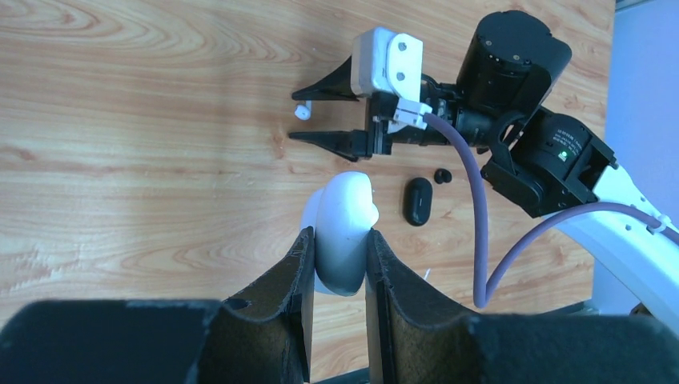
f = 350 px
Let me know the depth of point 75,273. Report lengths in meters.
Looks like 0.290 m.
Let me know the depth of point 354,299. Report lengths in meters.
Looks like 0.444 m.
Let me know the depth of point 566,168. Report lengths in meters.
Looks like 0.277 m.
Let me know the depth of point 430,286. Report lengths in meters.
Looks like 0.089 m.
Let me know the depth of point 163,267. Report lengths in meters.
Looks like 0.326 m.
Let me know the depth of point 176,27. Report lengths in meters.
Looks like 0.318 m.
